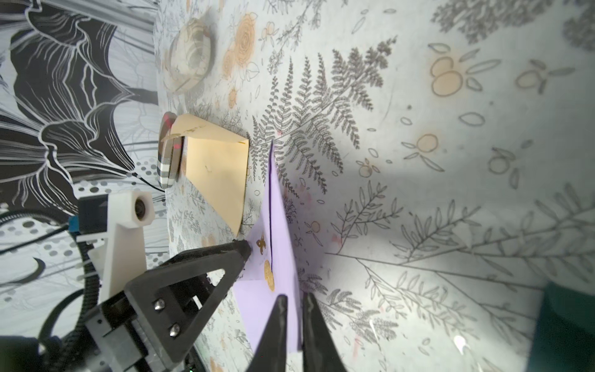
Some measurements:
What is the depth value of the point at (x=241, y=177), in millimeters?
237 mm.
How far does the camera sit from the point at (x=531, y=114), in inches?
2.9 in.
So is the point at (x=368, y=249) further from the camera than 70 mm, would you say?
Yes.
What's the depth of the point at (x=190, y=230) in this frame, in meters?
0.414 m.
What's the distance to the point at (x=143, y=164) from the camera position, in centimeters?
59.8 cm.
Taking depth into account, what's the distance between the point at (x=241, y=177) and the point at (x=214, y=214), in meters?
0.104 m.
